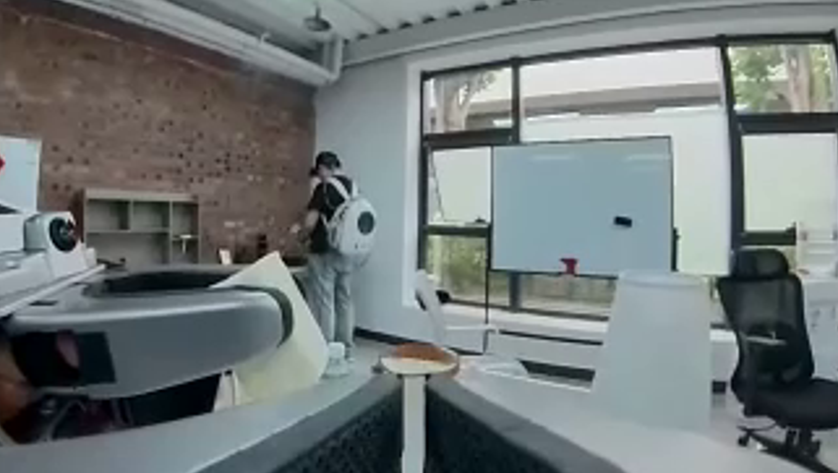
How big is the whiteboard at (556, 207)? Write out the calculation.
Real size ≈ 117.7 cm
Edges: (494, 207), (672, 207)
Size in the image = 672 - 494 = 178 px
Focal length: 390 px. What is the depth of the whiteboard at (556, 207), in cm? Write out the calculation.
Depth = focal length · real size / size in the image = 390 · 117.7 / 178 = 257.9 cm
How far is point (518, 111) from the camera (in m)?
3.354
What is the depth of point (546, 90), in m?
3.301
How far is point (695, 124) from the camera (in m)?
2.669
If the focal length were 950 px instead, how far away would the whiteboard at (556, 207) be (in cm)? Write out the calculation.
Depth = focal length · real size / size in the image = 950 · 117.7 / 178 = 628.2 cm
